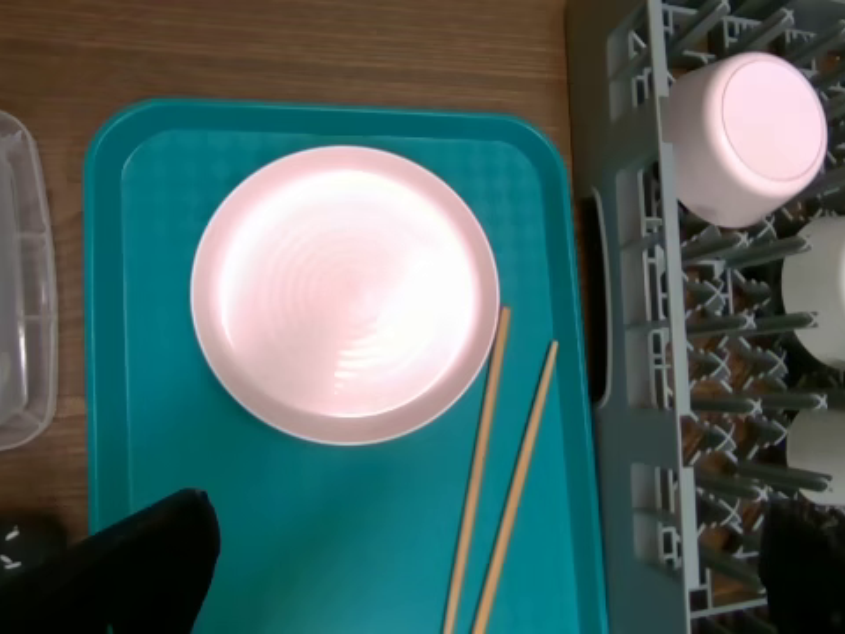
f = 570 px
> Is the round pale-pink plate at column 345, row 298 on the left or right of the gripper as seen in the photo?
left
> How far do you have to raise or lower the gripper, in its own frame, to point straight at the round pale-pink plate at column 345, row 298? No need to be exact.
0.08 meters down
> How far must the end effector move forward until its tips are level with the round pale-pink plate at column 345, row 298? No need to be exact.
0.27 meters
